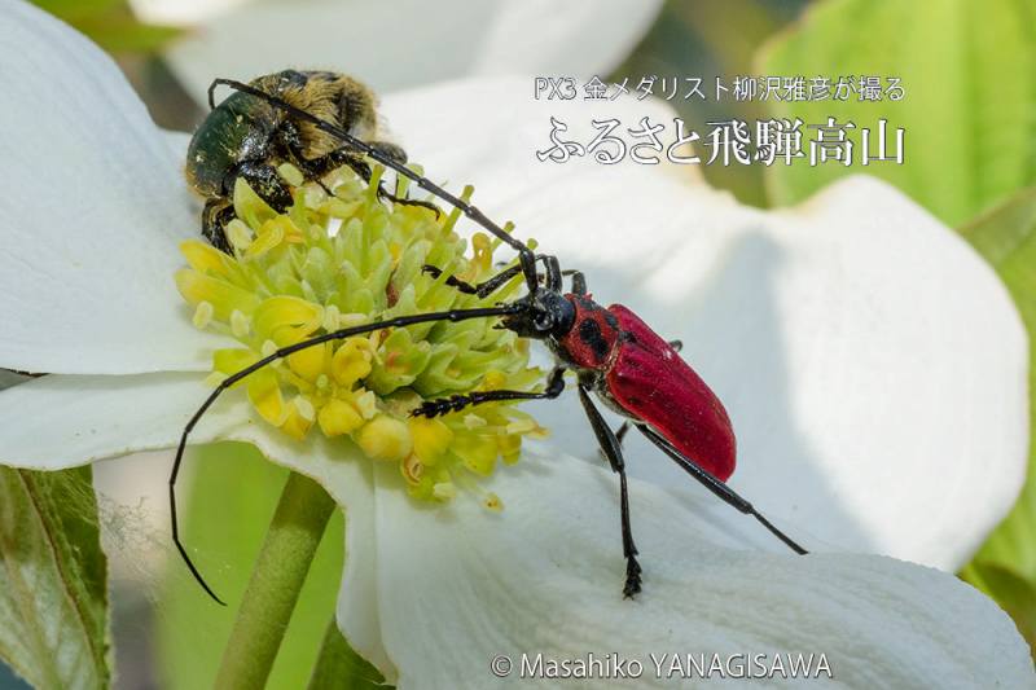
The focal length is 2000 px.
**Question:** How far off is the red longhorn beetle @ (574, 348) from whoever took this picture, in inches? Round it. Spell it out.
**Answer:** four inches

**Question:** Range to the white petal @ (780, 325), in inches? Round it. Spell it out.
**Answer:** five inches

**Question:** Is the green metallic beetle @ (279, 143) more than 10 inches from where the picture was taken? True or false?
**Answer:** false

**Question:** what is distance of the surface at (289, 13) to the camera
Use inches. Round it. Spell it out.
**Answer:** six inches

